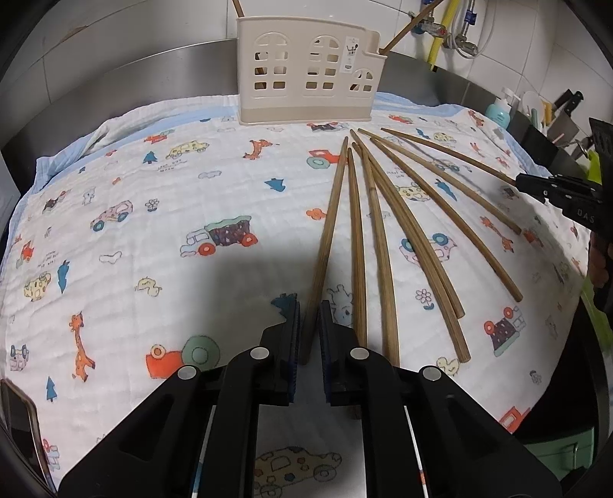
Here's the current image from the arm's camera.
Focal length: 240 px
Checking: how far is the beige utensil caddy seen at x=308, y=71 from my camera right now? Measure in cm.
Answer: The camera is 22 centimeters from the beige utensil caddy seen at x=308, y=71.
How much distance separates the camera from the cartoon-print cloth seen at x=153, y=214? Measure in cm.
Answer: It's 16 centimeters away.
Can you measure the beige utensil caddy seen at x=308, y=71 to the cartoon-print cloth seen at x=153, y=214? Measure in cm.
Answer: About 23 centimeters apart.
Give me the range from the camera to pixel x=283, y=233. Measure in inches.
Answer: Depth: 6 inches.
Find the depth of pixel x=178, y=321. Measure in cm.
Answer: 11 centimeters from the camera.
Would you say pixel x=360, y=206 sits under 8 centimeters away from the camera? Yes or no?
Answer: no
